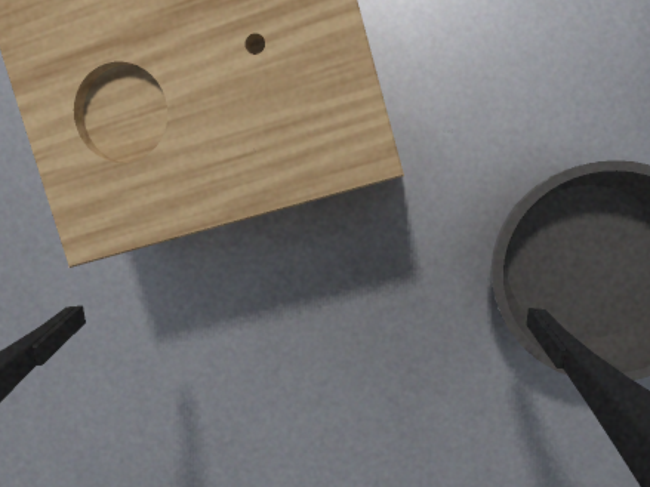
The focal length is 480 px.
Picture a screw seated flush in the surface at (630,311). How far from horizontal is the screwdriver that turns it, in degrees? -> 90
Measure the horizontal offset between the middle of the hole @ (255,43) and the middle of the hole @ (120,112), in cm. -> 4
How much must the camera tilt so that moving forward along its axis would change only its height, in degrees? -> 12
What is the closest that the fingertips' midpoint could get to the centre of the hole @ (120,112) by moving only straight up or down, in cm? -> 7
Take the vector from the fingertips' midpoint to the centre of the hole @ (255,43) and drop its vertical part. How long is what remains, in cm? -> 7
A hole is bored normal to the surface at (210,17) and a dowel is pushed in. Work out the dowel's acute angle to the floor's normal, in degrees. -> 0
